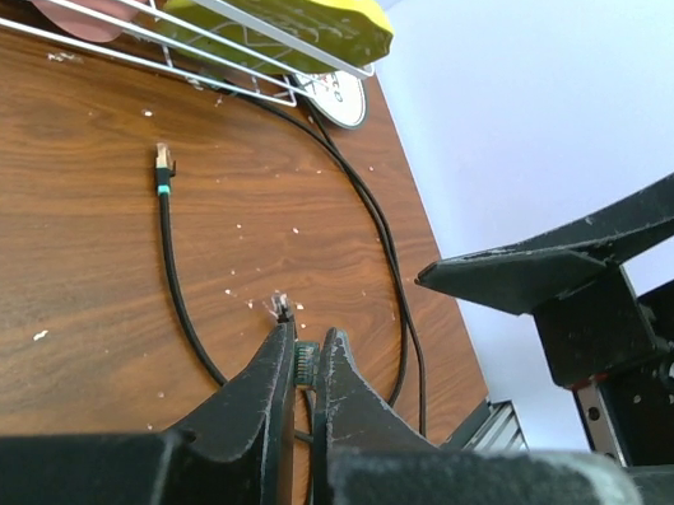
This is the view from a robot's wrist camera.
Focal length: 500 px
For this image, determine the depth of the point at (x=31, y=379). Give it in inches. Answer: 10.6in
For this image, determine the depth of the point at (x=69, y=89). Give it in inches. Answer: 13.8in
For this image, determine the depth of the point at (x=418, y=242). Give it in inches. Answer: 30.2in
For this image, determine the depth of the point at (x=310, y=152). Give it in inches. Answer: 23.3in
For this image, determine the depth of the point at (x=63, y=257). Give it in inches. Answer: 12.1in
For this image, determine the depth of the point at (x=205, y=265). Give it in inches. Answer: 15.7in
